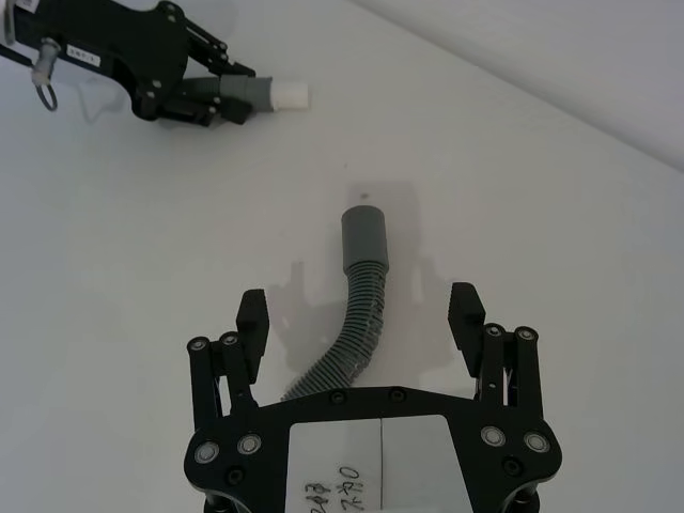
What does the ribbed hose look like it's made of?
Flexible plastic
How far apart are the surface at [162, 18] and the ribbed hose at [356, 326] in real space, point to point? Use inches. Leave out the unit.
8.9
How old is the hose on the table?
Can't tell from the photo
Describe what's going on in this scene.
A black two-fingered gripper is open over a grey ribbed hose lying on a plain pale surface. At the upper left, another black gripper holds a grey cylindrical piece with a white end. There is handwriting on the white part of the nearer gripper.
